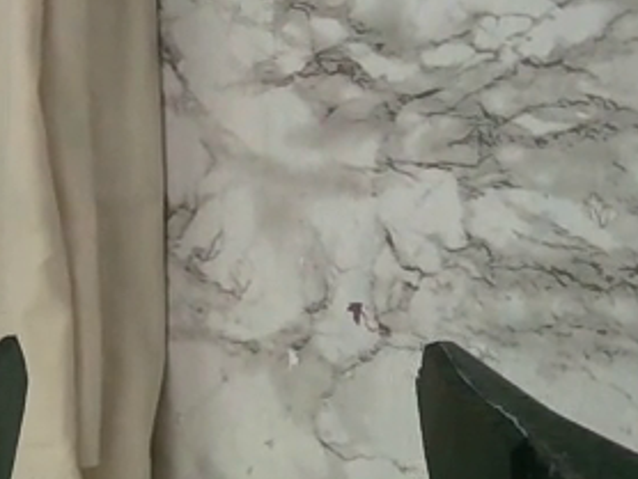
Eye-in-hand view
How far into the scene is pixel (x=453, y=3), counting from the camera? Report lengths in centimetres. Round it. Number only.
34

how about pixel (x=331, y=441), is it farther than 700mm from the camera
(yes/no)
no

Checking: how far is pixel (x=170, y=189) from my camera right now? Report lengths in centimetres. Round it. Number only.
47

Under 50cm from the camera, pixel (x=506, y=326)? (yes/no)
yes

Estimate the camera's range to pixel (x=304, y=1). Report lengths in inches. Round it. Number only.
16

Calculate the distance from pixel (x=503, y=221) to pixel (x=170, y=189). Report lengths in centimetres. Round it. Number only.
21

